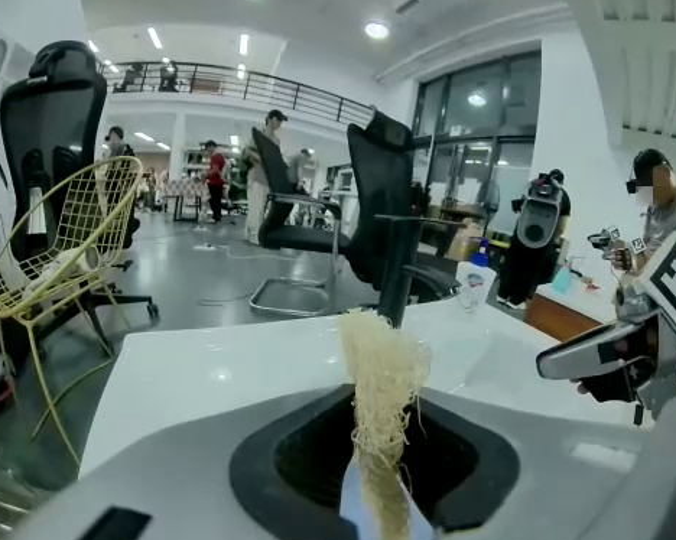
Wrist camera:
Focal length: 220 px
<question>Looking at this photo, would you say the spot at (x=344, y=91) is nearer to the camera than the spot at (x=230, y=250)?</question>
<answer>no</answer>
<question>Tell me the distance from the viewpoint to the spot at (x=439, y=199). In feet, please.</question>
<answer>13 ft</answer>
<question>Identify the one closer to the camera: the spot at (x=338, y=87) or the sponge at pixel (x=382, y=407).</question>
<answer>the sponge at pixel (x=382, y=407)</answer>
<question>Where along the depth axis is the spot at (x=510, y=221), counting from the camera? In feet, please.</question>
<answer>9 ft</answer>
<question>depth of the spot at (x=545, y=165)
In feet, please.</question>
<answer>7 ft</answer>
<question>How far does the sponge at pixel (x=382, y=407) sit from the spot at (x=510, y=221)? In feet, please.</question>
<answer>13 ft</answer>
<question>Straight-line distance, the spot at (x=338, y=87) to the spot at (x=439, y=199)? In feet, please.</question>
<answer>12 ft</answer>
